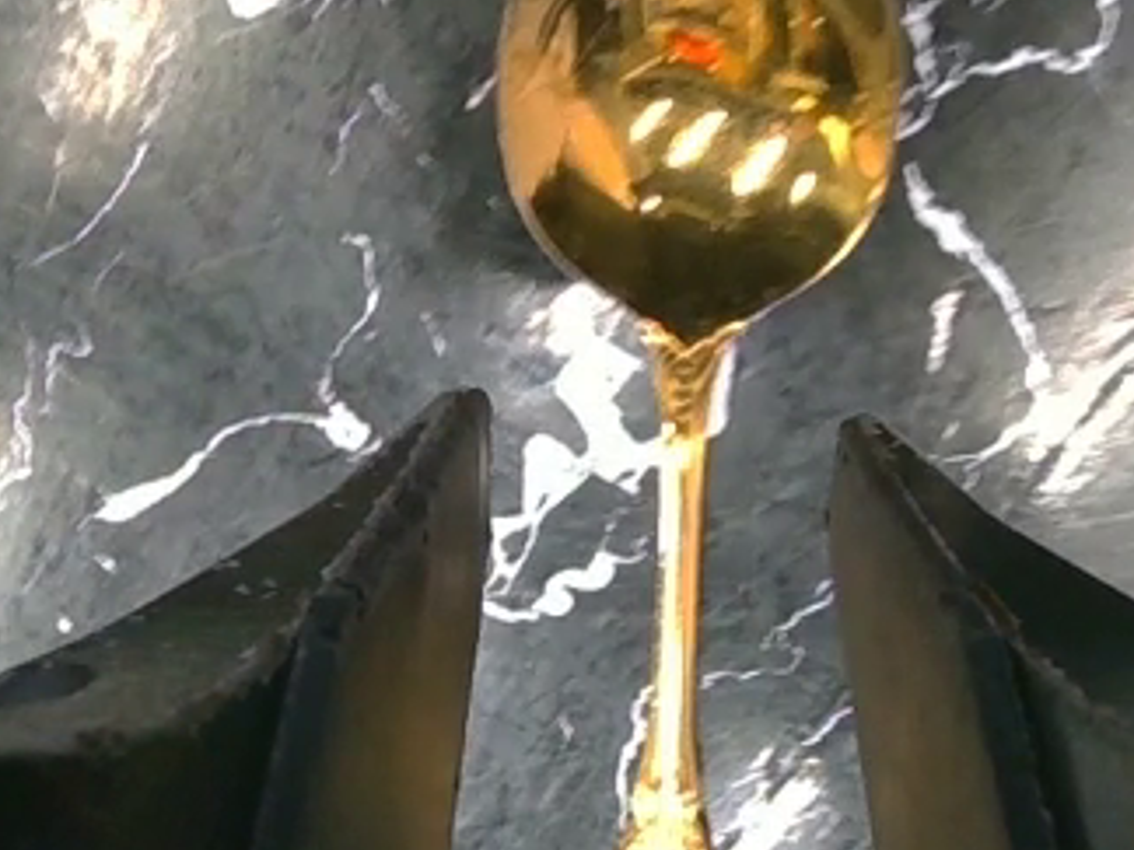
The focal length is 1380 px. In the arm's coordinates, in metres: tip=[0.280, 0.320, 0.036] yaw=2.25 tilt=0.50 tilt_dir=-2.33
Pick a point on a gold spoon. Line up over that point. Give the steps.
Gold spoon: pixel (698, 33)
Spot straight below the gripper: (658, 369)
Gap right in the image ≈ 0.006 m
Gap up in the image ≈ 0.046 m
Image right, in the arm's axes = (cos(yaw), sin(yaw)) = (cos(2.25), sin(2.25)) = (-0.628, 0.778)
Image up, in the arm's axes = (-sin(yaw), cos(yaw)) = (-0.778, -0.628)
Move = gap right × image right + gap up × image up = 0.006 × (-0.628, 0.778) + 0.046 × (-0.778, -0.628) = (-0.040, -0.024) m
Goal = tip + move = (0.280, 0.320) + (-0.040, -0.024) = (0.240, 0.296) m
Length of the move = √((-0.040)² + (-0.024)²) = 0.047 m
Lined up already (within 0.02 m)? 0.047 ≥ 0.02, so no
